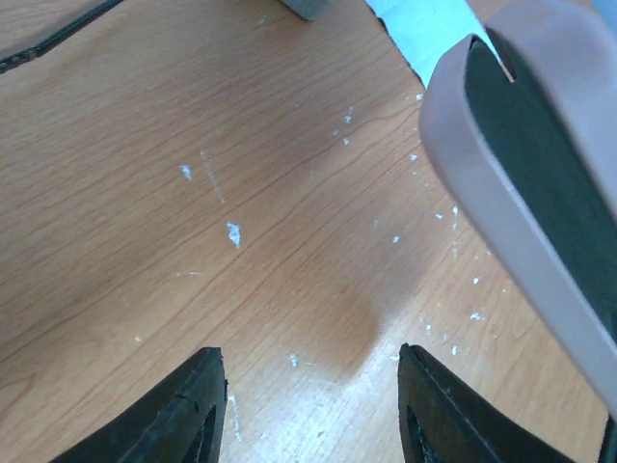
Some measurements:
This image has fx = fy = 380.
Q: Determine the lateral and vertical displacement of the end effector required to align it with the light-blue cloth at (425, 28) in the tool frame.
Options: right: 9.8 cm, up: 9.6 cm | left: 9.8 cm, down: 9.6 cm | left: 9.8 cm, up: 9.6 cm | right: 9.8 cm, down: 9.6 cm
A: right: 9.8 cm, up: 9.6 cm
Q: How far does the hand have to reach forward to get level with the light-blue cloth at (425, 28)?
Options: 135.8 cm | 29.2 cm | 63.0 cm | 13.5 cm
A: 29.2 cm
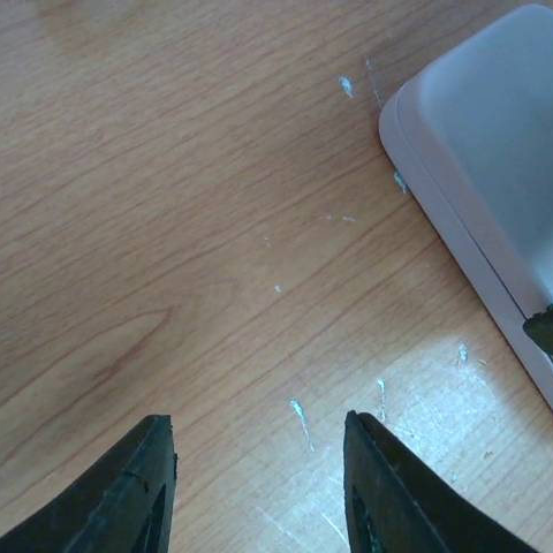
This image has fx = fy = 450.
Q: Determine the lateral and vertical displacement of the end effector required to align it with the pink case at (502, 137) in the tool frame.
Options: left: 7.8 cm, down: 5.2 cm | left: 7.8 cm, up: 5.2 cm | right: 7.8 cm, up: 5.2 cm | right: 7.8 cm, down: 5.2 cm
A: right: 7.8 cm, up: 5.2 cm
Q: How far does the hand have to reach forward to get level with the pink case at (502, 137)?
Options: 15.5 cm | 7.7 cm | 3.8 cm
A: 7.7 cm
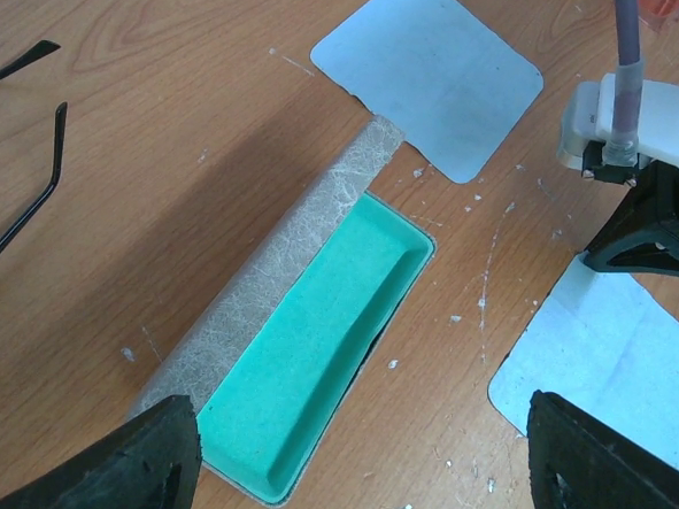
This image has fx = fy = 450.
Q: Determine the lateral and vertical displacement of the end effector required to align it with the light-blue cloth at (423, 63) in the tool frame.
Options: left: 4.5 cm, down: 6.3 cm | left: 4.5 cm, up: 6.3 cm | right: 4.5 cm, up: 6.3 cm | right: 4.5 cm, down: 6.3 cm
A: right: 4.5 cm, up: 6.3 cm
Q: How far does the hand have to reach forward to get level with the light-blue cloth at (423, 63)?
Options: 28.1 cm | 15.8 cm
A: 28.1 cm
